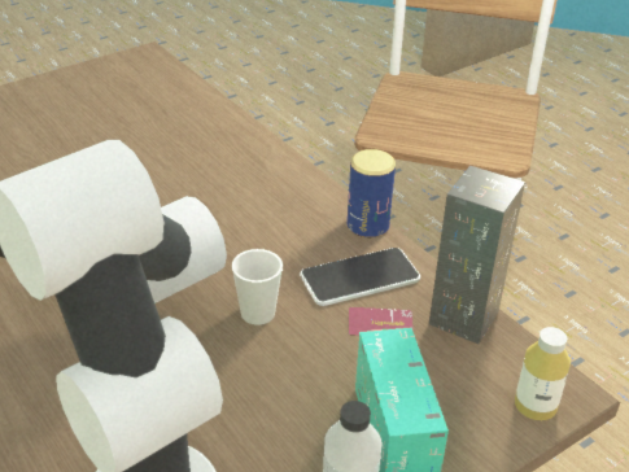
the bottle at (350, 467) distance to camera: 90.3 centimetres
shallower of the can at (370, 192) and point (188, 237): point (188, 237)
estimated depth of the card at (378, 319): 121.9 centimetres
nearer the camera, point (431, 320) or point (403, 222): point (431, 320)
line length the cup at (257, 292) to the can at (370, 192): 25.3 centimetres
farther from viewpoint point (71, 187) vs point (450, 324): point (450, 324)
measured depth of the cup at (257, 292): 115.8 centimetres
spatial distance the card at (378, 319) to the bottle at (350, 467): 34.1 centimetres
